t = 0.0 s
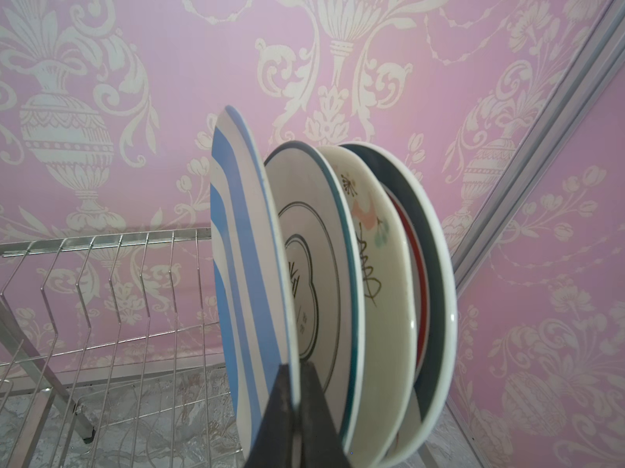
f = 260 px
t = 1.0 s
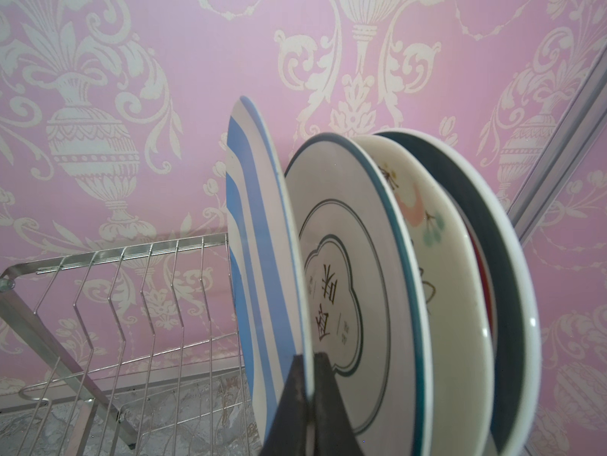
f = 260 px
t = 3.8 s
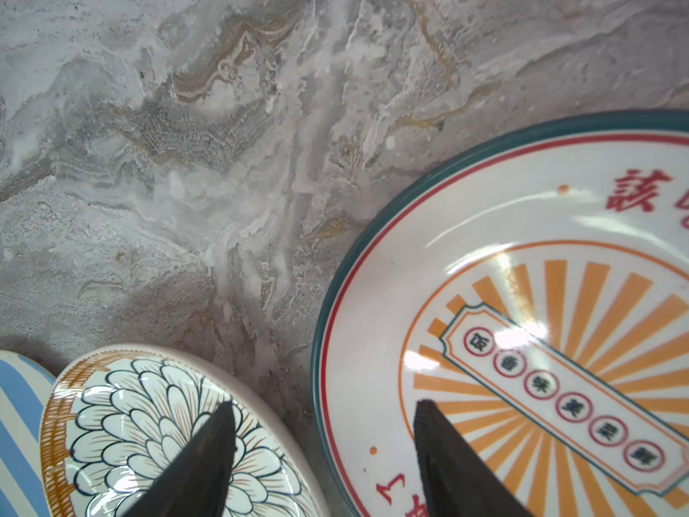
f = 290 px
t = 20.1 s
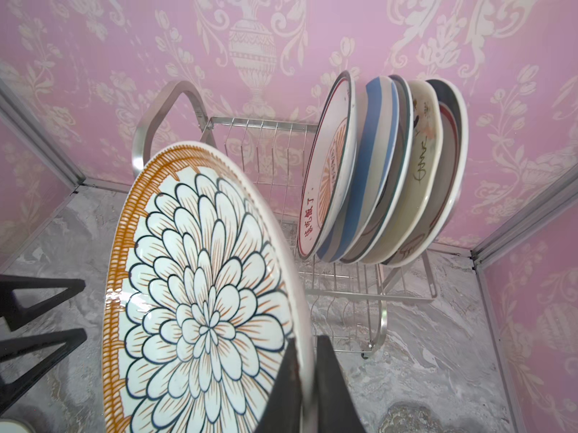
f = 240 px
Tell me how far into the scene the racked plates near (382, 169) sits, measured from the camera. 0.193 m
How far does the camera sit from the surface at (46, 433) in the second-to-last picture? 0.170 m
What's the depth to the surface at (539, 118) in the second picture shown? 0.343 m
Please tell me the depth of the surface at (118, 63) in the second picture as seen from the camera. 0.236 m
